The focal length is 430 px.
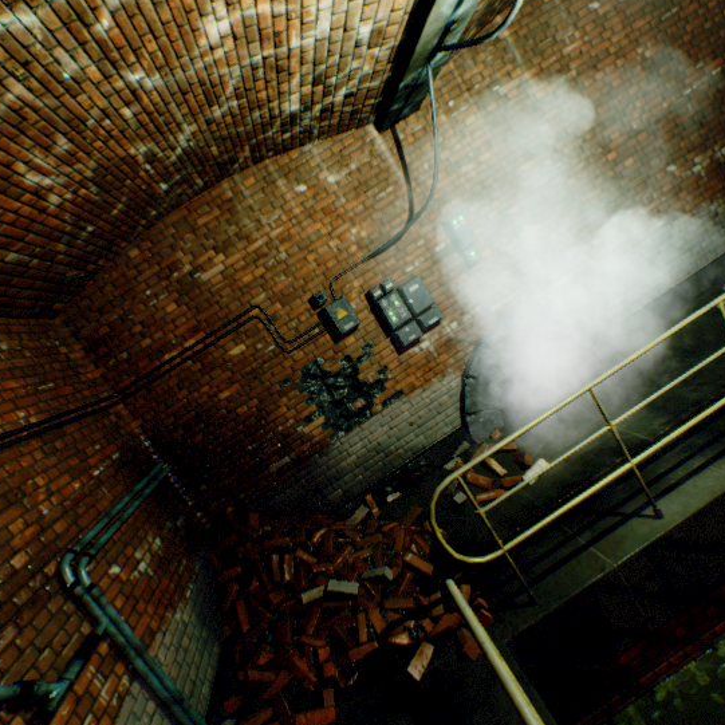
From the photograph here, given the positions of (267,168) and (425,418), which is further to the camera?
(425,418)

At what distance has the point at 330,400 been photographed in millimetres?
5331

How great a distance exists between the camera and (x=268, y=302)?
5.12 metres

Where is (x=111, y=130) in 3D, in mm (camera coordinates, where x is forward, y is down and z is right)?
(3009, -1652, -1793)

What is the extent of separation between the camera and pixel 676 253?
5.88m

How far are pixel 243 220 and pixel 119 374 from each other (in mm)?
2323

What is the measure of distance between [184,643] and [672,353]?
19.9 feet

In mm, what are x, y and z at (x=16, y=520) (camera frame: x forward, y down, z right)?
(2771, 1066, -2335)

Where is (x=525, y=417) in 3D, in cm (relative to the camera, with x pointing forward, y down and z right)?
(547, 69, 204)

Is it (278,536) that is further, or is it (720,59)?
(720,59)

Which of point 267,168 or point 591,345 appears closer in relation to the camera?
point 267,168

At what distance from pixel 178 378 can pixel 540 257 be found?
475cm

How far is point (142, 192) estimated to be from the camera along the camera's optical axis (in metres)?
4.04

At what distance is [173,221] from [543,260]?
179 inches

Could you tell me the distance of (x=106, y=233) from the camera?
4240 mm

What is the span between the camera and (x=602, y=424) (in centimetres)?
493

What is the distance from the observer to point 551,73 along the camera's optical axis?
17.8 feet

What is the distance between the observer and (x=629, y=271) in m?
5.80

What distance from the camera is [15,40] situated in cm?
202

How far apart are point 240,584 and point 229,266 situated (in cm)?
360

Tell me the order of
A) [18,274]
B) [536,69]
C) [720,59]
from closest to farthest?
[18,274]
[536,69]
[720,59]

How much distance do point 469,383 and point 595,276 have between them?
221 cm

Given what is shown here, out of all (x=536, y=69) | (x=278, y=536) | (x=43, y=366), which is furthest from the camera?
(x=536, y=69)
